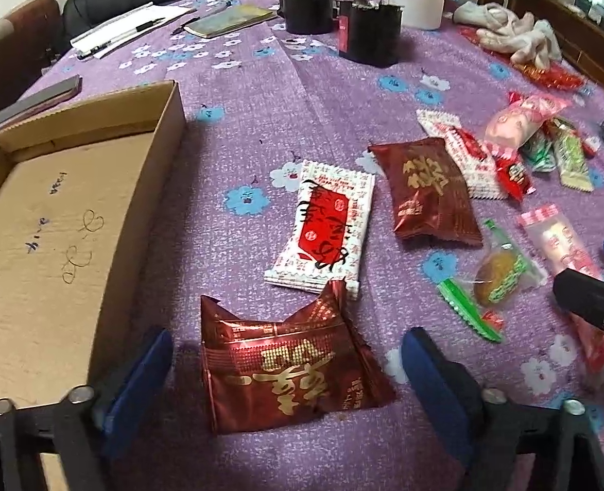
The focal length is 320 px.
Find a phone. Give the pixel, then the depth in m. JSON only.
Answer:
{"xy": [29, 107], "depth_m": 0.240}

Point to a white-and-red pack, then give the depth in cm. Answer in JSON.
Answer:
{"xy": [323, 231], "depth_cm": 13.9}

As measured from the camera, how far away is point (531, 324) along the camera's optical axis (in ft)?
0.397

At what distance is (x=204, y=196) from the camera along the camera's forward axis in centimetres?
16.7

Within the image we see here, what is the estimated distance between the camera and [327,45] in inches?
11.05

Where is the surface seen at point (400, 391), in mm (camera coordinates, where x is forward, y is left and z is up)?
(110, -39, -57)

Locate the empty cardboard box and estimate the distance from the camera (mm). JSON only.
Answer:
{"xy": [34, 247], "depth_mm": 145}

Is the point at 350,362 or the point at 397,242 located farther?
the point at 397,242

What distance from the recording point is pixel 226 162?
182 mm

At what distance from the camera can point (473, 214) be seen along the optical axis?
5.77 inches

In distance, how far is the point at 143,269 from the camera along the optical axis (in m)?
0.138

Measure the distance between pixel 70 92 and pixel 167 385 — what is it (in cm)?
34.5

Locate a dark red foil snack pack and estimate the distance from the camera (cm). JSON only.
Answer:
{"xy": [292, 370], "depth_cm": 9.5}

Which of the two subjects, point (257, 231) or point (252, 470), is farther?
point (257, 231)

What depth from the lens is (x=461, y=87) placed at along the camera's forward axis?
0.236m

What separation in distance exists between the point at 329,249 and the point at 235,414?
0.077 m

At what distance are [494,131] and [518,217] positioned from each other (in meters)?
0.059

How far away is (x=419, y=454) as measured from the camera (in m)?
0.095

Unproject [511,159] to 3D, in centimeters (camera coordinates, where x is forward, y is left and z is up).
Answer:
(15.9, -12.9, 5.2)
